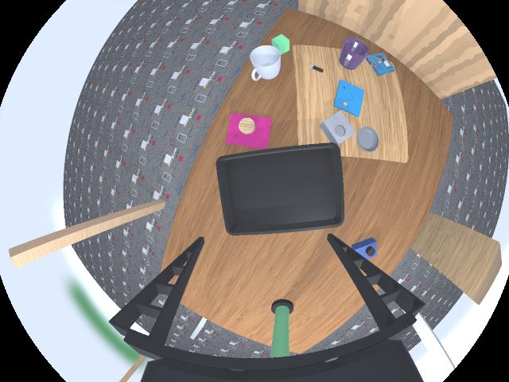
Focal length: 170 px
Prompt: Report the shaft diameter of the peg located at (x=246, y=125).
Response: approximately 0.049 m

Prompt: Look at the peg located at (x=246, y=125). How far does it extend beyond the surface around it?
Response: approximately 0.017 m

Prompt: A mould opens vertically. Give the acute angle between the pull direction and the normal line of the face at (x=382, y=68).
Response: approximately 1 deg

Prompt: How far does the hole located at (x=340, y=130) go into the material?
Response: approximately 0.010 m

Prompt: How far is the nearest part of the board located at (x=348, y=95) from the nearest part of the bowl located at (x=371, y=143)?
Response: approximately 0.036 m

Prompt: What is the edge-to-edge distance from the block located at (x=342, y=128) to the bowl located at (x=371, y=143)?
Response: approximately 0.019 m

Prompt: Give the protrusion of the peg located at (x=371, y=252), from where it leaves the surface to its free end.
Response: approximately 0.019 m

